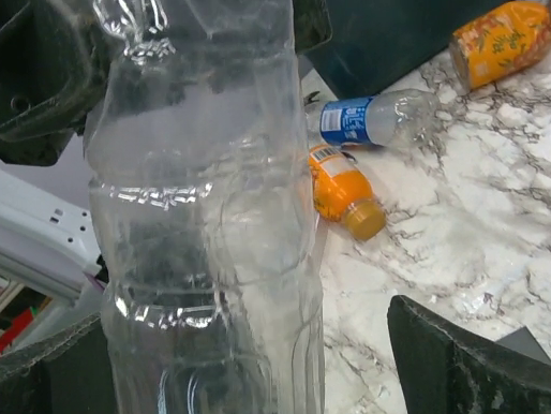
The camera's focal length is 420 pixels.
If the orange juice bottle at <508, 39> is dragged toward the small orange bottle at <344, 196>, which side of the orange juice bottle at <508, 39> leads, left or right? Format: JSON
=> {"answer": "left"}
Suppose a grasp at the current spot misses the orange juice bottle at <508, 39>. Seen from the camera, which side of the orange juice bottle at <508, 39> did the empty grasp land on, left or right? Format: JSON
=> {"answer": "left"}
